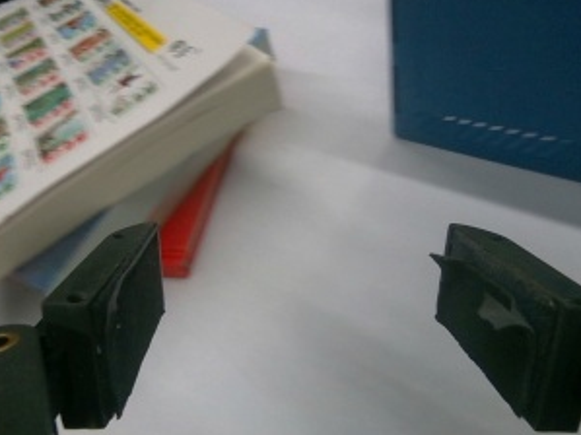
Prompt: The surface at (63, 274) is how far from the camera?
Response: 152 mm

Prompt: Depth reading at the surface at (545, 101)?
Response: 161 mm

Prompt: Camera distance of the surface at (88, 284)?
Response: 69 mm

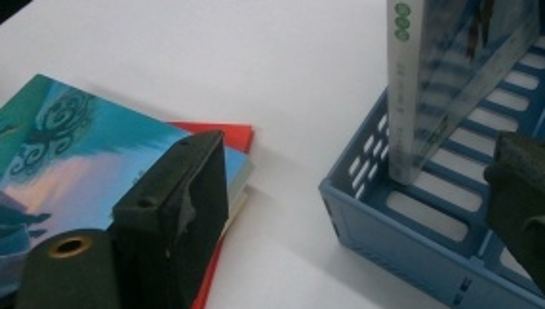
Prompt: The surface at (475, 203) is how far from the camera?
Response: 277 mm

Prompt: Depth reading at the surface at (364, 300)?
Response: 267 mm

Prompt: Camera distance of the surface at (439, 201)?
Response: 281 mm

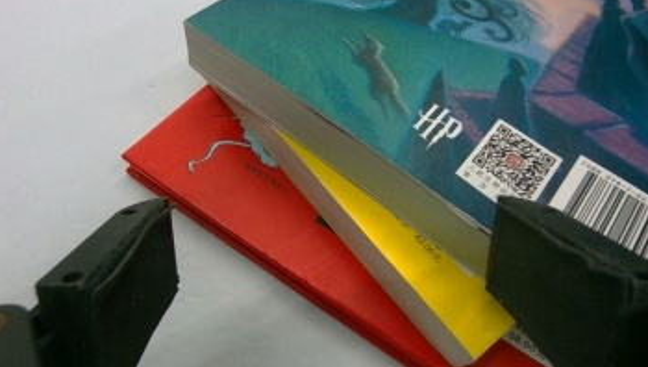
Prompt: The surface at (173, 76) is how far from the camera?
Response: 181 mm

Prompt: Depth reading at the surface at (76, 230)?
Response: 137 mm

Prompt: Camera distance of the surface at (498, 75)?
Response: 120 mm

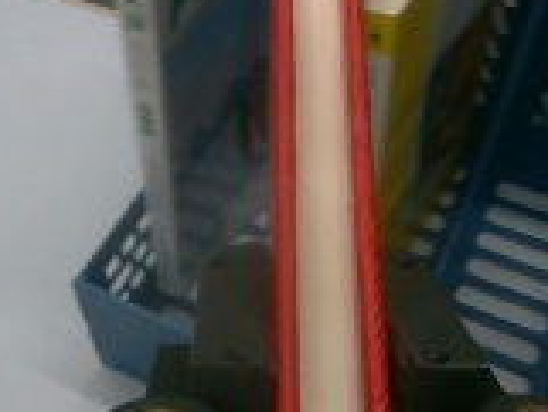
Prompt: The surface at (52, 379) is how far from the camera?
Response: 432 mm

Prompt: Depth reading at the surface at (154, 304)?
Response: 460 mm

Prompt: Camera distance of the surface at (355, 69)?
Response: 98 mm

